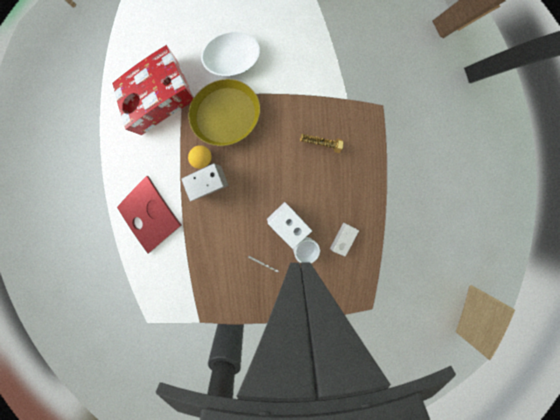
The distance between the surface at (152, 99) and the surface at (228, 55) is 18.2 cm.
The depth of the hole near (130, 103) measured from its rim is 2.5 cm.
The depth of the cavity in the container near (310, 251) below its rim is 2.4 cm.
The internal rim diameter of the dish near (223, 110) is 13.1 cm.
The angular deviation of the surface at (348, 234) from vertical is 89 degrees.
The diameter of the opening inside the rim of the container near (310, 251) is 4.4 cm.
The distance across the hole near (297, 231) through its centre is 1.5 cm.
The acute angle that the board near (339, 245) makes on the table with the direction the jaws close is 63 degrees.
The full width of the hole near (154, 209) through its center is 4.0 cm.
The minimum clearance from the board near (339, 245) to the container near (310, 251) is 3.1 cm.
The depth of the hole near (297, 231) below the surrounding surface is 2.2 cm.
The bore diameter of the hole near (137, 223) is 2.7 cm.
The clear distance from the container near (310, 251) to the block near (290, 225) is 0.8 cm.
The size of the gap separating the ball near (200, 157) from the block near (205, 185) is 0.7 cm.
